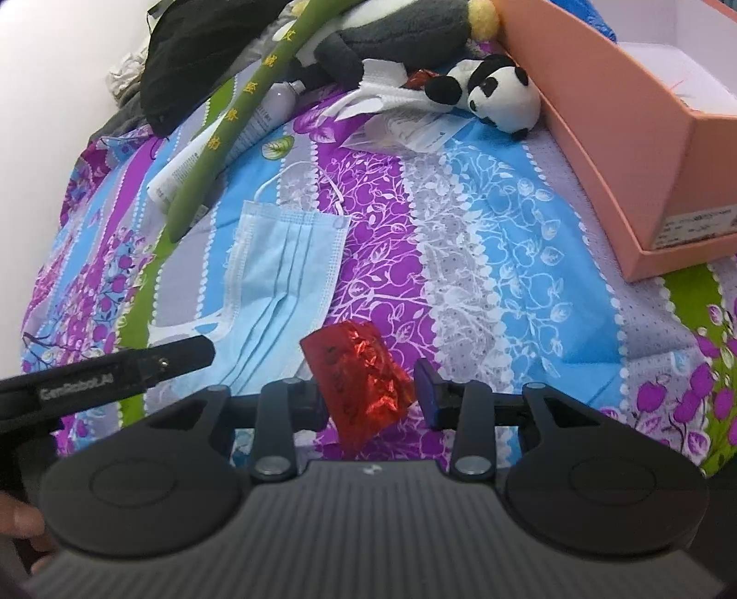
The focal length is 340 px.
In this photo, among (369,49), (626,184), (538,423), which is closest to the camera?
(538,423)

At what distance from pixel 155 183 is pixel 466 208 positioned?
1.185 feet

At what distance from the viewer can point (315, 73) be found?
0.355 m

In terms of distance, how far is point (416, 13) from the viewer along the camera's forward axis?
25.9 centimetres

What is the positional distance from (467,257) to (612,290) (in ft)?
0.305

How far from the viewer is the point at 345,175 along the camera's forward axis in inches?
11.43

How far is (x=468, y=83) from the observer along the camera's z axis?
0.256 m

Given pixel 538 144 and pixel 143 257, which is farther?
pixel 143 257

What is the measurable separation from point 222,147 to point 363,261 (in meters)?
0.227

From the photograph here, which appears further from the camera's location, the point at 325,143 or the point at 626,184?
the point at 325,143

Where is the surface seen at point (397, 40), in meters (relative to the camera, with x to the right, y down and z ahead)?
(0.024, -0.246, 0.281)

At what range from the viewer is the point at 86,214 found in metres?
0.521

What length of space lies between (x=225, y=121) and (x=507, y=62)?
0.299 m

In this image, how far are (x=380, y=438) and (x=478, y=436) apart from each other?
124 millimetres

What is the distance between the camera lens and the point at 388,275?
0.221 meters

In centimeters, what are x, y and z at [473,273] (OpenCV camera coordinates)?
(6.0, -0.7, 20.4)

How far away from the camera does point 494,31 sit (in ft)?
0.830

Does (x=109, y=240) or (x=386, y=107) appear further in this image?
(x=109, y=240)

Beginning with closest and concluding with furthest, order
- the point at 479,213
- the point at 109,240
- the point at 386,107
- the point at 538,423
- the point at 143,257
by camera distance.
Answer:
1. the point at 538,423
2. the point at 479,213
3. the point at 386,107
4. the point at 143,257
5. the point at 109,240

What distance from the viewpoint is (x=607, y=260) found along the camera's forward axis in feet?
0.560

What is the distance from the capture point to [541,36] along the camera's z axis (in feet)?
0.590

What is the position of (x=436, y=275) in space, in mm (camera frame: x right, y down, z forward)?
(39, -6, 211)
